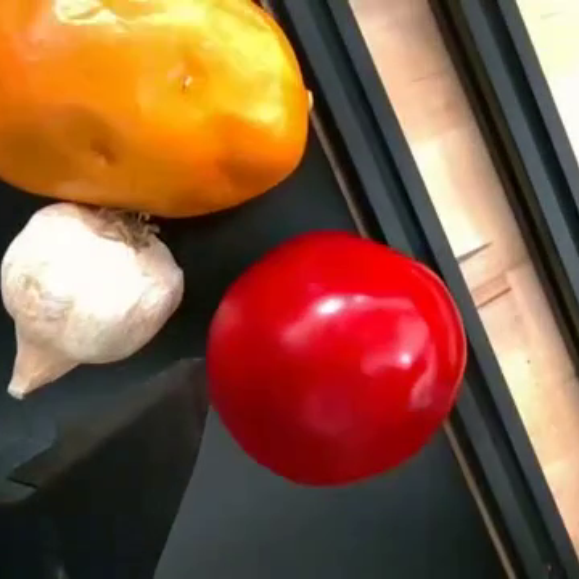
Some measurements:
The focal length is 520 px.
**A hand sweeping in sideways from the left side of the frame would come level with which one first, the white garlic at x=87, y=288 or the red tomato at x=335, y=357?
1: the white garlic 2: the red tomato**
1

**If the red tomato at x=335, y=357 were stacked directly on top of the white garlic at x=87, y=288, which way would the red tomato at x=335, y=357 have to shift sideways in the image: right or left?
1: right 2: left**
2

